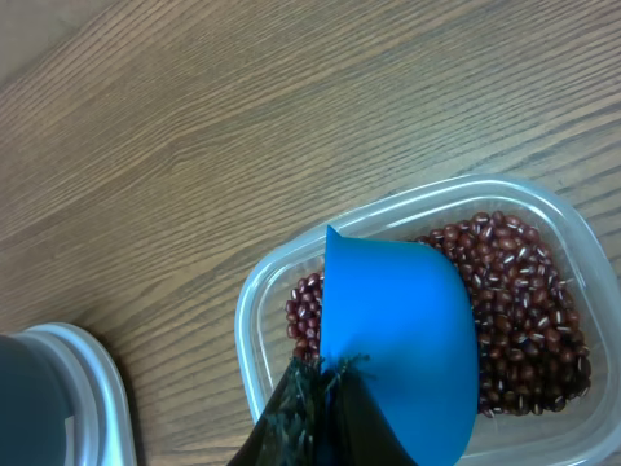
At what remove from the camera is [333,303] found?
0.121 meters

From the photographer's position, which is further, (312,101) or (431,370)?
(312,101)

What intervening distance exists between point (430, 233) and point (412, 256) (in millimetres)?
70

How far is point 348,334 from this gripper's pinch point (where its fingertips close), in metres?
0.021

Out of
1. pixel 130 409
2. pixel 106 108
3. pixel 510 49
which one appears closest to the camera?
pixel 510 49

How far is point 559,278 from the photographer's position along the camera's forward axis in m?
0.174

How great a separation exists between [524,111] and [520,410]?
0.155 meters

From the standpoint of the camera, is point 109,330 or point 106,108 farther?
point 106,108

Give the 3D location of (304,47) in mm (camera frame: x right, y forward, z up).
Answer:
(-4, 290, 129)

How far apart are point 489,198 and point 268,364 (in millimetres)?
128

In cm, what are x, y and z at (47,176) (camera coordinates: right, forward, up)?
(-24.0, 39.5, 5.2)

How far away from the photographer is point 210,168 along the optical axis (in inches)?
12.41

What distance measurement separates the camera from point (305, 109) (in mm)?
285

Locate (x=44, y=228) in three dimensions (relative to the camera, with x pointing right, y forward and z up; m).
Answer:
(-0.239, 0.389, 0.004)

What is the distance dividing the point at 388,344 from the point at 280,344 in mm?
111

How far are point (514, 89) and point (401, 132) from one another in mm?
67

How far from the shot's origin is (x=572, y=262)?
0.152 m

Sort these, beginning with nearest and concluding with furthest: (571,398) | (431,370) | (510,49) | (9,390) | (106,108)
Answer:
(431,370), (571,398), (510,49), (9,390), (106,108)

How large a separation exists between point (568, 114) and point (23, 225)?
17.67 inches

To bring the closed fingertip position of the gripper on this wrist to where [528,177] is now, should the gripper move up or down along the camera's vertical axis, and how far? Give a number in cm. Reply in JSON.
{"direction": "up", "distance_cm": 6.4}

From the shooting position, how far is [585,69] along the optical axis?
21.4 cm

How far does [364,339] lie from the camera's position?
11.4cm

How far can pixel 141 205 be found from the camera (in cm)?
34.1

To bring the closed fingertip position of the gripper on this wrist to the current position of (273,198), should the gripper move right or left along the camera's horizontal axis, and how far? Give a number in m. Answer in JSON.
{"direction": "left", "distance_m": 0.030}

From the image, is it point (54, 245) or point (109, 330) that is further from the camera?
point (54, 245)

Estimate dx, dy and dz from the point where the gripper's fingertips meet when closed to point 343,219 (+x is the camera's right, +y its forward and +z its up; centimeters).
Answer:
(1.0, 9.1, 4.0)

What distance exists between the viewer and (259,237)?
29.1cm
